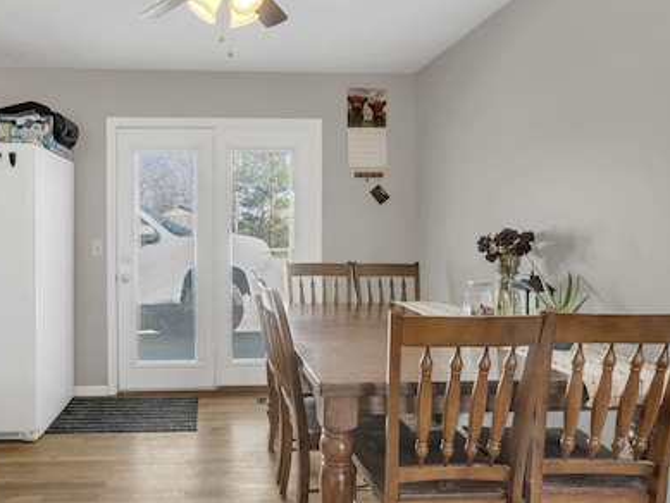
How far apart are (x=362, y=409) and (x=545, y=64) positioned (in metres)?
1.90

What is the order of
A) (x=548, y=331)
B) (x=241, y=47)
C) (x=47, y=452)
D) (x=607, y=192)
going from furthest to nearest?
(x=241, y=47), (x=47, y=452), (x=607, y=192), (x=548, y=331)

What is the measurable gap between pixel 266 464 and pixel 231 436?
0.42m

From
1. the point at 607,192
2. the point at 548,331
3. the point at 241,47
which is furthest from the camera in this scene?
the point at 241,47

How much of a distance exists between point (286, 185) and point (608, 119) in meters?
2.27

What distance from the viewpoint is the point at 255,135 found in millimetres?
3937

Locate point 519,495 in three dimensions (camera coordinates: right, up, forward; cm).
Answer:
(51, -69, 164)

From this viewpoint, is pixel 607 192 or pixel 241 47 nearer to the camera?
pixel 607 192

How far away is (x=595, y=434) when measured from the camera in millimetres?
1618

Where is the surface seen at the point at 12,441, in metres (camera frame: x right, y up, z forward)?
(-1.87, -1.11, 2.90)

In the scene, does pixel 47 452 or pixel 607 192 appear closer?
pixel 607 192

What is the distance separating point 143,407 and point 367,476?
7.56ft

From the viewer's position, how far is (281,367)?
2.11 meters

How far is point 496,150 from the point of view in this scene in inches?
121

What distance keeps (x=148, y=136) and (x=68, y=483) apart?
7.75 ft

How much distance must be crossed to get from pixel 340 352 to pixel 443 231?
2.02 meters

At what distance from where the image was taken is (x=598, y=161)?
2.34 metres

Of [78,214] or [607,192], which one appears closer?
[607,192]

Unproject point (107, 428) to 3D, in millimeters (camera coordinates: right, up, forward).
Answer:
(-1406, -1092, 3154)

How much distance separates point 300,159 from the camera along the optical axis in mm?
4034

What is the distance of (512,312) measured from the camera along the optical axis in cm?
222

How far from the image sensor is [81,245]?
12.0 ft

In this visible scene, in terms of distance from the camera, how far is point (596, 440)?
163cm
